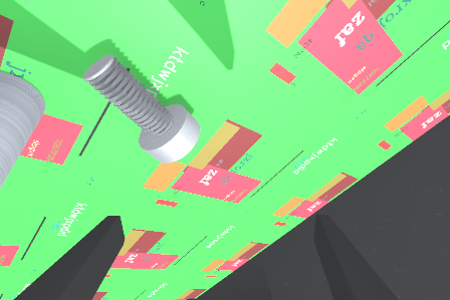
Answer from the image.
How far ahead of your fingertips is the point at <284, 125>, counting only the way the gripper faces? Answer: 130 millimeters
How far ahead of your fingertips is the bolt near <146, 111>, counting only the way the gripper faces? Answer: 61 millimeters
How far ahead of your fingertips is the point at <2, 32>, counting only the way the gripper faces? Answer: 57 millimeters
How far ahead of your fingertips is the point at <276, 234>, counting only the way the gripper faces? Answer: 218 millimeters
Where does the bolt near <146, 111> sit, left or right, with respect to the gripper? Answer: left
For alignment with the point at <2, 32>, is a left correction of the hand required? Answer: yes
